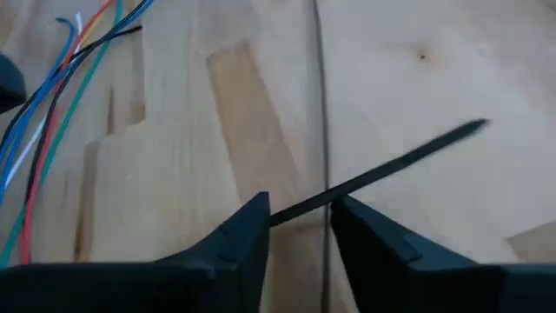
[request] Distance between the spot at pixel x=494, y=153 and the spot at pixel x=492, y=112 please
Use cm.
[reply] 2.1 centimeters.
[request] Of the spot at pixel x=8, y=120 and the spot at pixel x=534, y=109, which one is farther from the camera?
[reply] The spot at pixel x=8, y=120.
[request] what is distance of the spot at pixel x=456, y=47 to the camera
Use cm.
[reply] 14.3 centimeters.
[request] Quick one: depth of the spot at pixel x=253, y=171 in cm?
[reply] 13.6 centimeters.
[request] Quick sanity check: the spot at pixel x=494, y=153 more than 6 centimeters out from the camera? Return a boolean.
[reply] True
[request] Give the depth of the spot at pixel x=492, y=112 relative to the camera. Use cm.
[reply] 12.2 centimeters.
